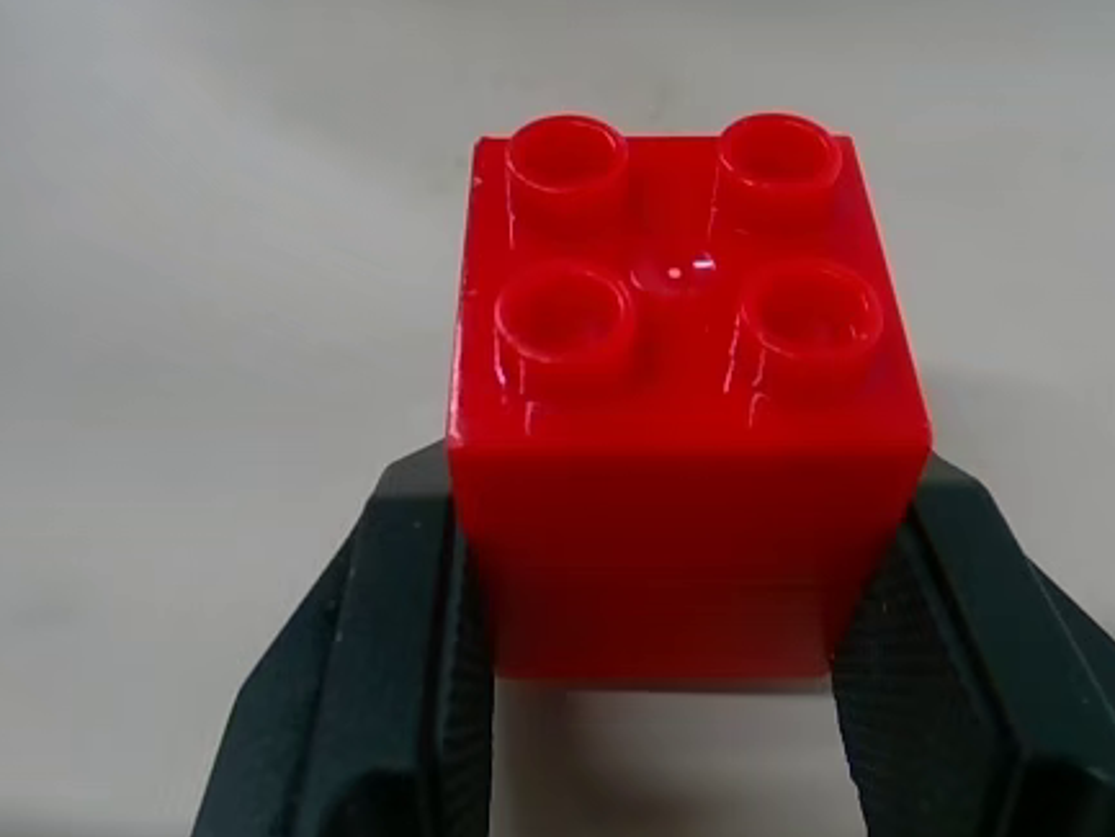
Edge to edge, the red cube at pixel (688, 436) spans 3.1 cm.
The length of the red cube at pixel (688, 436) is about 4.6 cm.
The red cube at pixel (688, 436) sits 6.6 cm from the camera.
